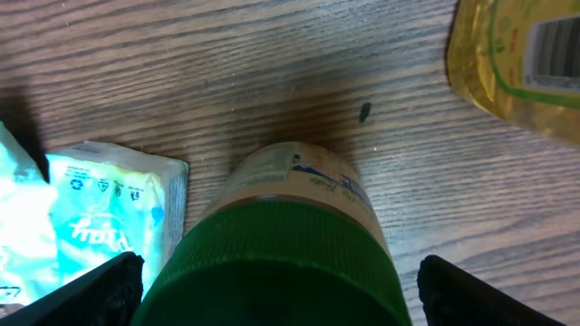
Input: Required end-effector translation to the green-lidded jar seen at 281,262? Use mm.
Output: Left 1 mm, up 32 mm, back 30 mm
